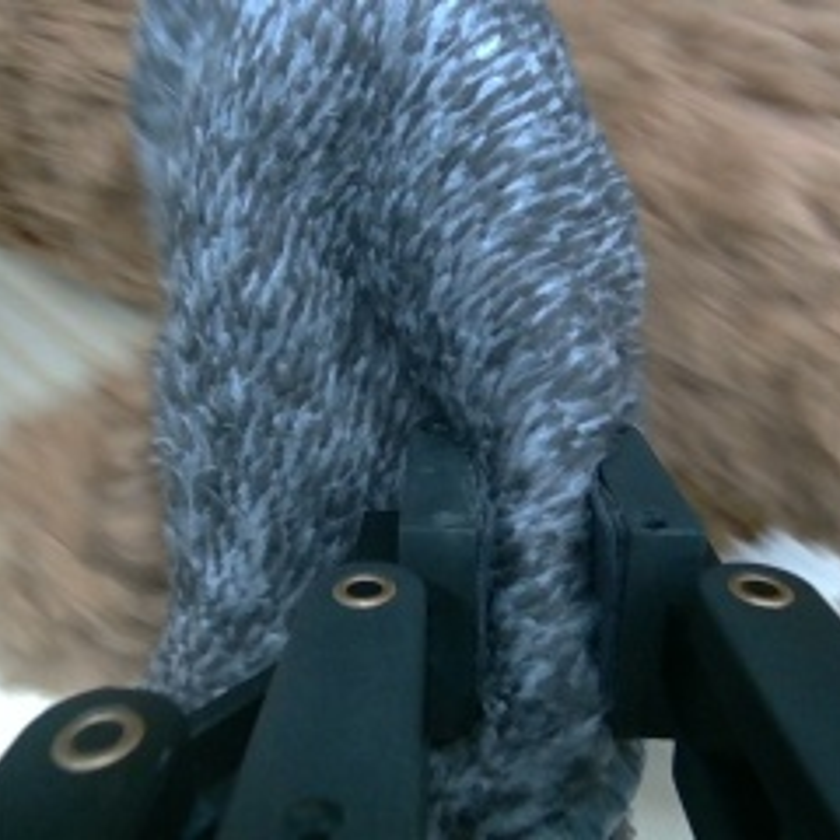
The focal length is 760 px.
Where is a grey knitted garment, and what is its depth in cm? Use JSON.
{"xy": [393, 278], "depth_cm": 9.0}
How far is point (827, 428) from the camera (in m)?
0.117
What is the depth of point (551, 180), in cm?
8.5
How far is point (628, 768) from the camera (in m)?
0.082
